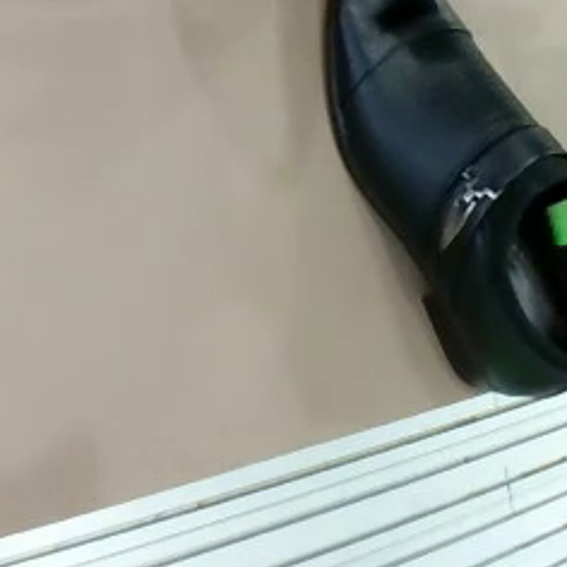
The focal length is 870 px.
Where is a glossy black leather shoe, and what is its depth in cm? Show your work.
Position in the image: (445, 154)
Edges: (379, 212), (538, 127)
Apparent span = √((538 - 379)² + (212 - 127)²) = 180 px
Actual span ≈ 9.8 cm
Depth = focal length · actual span / apparent span = 870 · 9.8 / 180 = 47.4 cm
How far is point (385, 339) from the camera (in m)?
0.491
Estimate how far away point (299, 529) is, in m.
0.620
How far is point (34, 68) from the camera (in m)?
0.392
